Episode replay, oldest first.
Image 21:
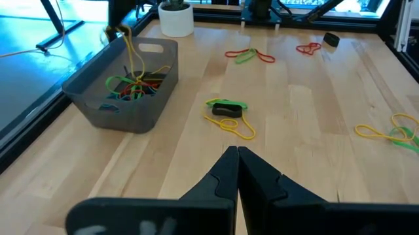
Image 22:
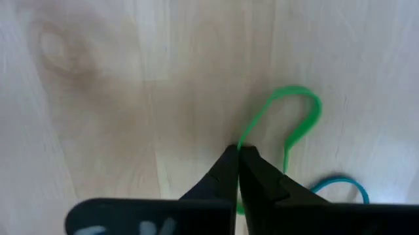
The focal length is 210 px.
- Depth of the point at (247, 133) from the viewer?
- approximately 4.0 inches
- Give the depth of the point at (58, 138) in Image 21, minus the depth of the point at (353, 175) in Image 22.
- 9.5 inches
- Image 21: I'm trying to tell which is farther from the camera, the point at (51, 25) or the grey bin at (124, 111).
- the point at (51, 25)
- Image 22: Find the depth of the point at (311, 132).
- approximately 4.1 inches
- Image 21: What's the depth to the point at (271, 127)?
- approximately 14.7 inches
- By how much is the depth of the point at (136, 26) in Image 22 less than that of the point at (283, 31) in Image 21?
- 22.3 inches
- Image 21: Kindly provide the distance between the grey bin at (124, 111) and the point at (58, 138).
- approximately 5.5 inches
